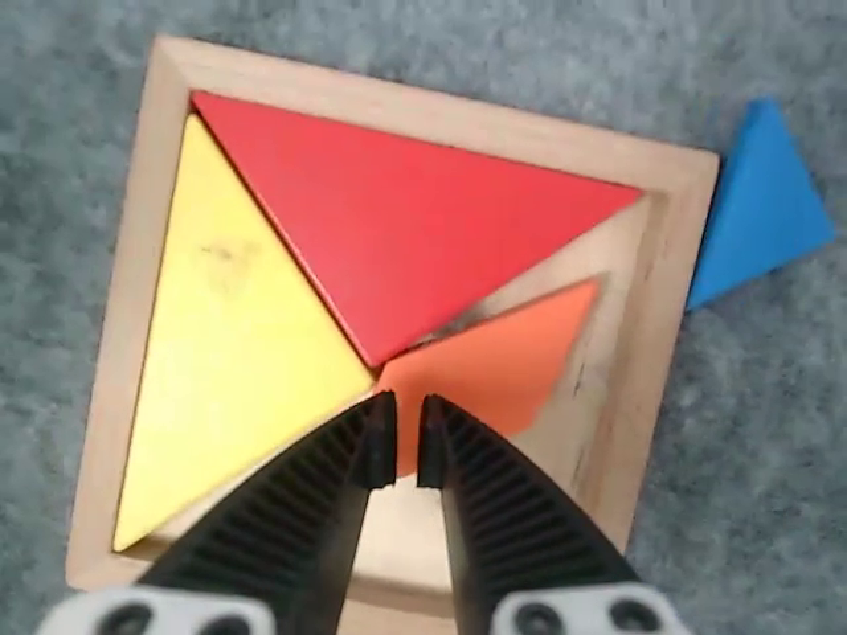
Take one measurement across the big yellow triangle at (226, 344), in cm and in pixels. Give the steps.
Physical span ≈ 4.8 cm
Endpoints: (150, 331), (365, 369)
Span in the image = √((365 - 150)² + (369 - 331)²) = 218 px
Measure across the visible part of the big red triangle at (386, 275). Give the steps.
Physical span ≈ 4.9 cm
Endpoints: (367, 365), (417, 140)
Span in the image = √((417 - 367)² + (365 - 140)²) = 230 px
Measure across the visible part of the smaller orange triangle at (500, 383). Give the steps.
Physical span ≈ 2.6 cm
Endpoints: (477, 326), (520, 431)
Span in the image = √((520 - 477)² + (431 - 326)²) = 113 px
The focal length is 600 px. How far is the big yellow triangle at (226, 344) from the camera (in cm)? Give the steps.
Distance from the camera = focal length × physical span / span in the image = 600 × 4.8 / 218 = 13.2 cm
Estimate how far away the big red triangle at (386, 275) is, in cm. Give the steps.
Distance from the camera = focal length × physical span / span in the image = 600 × 4.9 / 230 = 12.8 cm
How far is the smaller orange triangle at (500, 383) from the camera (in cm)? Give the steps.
Distance from the camera = focal length × physical span / span in the image = 600 × 2.6 / 113 = 13.8 cm
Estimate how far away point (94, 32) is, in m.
0.136
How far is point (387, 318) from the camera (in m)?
0.130
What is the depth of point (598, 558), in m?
0.083
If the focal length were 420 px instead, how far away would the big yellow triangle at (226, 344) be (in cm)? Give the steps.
Distance from the camera = focal length × physical span / span in the image = 420 × 4.8 / 218 = 9.2 cm
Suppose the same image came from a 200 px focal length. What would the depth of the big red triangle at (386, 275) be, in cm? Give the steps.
Distance from the camera = focal length × physical span / span in the image = 200 × 4.9 / 230 = 4.3 cm
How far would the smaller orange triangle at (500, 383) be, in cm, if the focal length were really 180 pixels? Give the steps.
Distance from the camera = focal length × physical span / span in the image = 180 × 2.6 / 113 = 4.1 cm
